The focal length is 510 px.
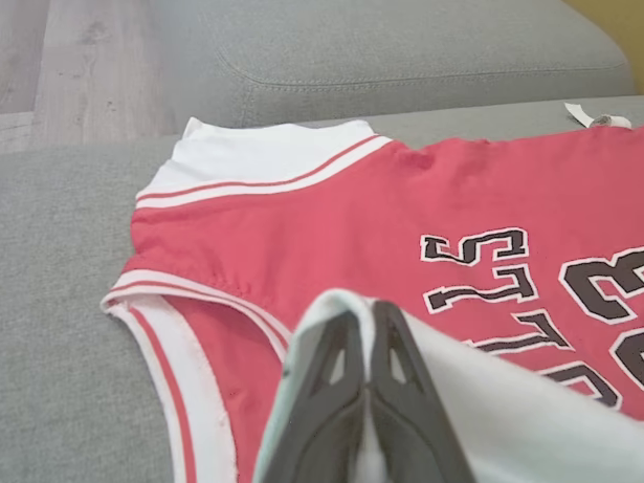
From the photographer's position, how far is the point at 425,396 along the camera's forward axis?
7.7cm

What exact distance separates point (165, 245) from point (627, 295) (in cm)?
23.4

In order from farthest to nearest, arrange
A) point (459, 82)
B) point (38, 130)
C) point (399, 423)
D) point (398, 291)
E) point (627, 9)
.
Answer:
point (38, 130) > point (627, 9) > point (459, 82) > point (398, 291) > point (399, 423)

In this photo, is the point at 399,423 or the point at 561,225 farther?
the point at 561,225

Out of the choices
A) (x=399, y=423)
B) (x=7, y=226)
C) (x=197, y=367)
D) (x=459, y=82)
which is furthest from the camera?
(x=459, y=82)

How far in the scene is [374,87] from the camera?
54.0 cm

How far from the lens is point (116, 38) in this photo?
1348 mm

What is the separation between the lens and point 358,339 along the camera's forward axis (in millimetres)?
90

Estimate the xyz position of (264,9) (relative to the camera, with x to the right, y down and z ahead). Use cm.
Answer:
(-6.3, -26.0, 59.7)

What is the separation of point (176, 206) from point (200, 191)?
0.71 inches

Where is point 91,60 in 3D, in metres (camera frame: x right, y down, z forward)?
(-0.532, -0.420, 1.254)

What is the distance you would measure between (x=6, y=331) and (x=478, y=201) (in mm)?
247

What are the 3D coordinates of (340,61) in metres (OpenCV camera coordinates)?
(0.021, -0.185, 0.540)

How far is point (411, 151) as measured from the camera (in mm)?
324

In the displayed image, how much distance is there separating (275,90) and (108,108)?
0.710 metres

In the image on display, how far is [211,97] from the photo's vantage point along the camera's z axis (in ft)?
1.836

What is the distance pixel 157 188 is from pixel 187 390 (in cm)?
13.1

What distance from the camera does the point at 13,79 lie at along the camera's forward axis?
1.168m

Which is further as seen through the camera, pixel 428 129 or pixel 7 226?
pixel 428 129

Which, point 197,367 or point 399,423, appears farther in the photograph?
point 197,367

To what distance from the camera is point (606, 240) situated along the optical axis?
0.279 m

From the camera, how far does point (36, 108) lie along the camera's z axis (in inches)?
42.84

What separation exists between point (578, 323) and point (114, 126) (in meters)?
1.011
